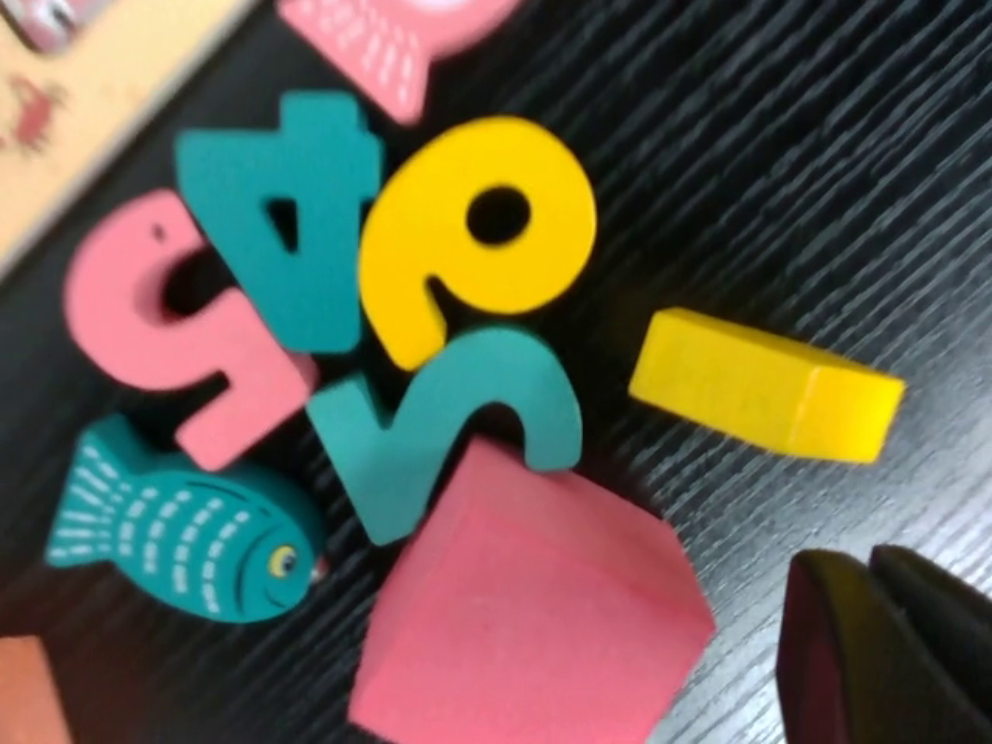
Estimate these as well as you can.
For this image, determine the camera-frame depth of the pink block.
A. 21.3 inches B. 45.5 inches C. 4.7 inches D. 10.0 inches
C
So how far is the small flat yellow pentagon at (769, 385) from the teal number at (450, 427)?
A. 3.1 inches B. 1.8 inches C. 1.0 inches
B
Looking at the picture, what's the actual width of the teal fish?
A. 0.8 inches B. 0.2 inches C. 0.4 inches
A
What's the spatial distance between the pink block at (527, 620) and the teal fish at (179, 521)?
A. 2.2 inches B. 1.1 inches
A
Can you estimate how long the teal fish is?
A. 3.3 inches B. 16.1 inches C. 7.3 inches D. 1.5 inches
D
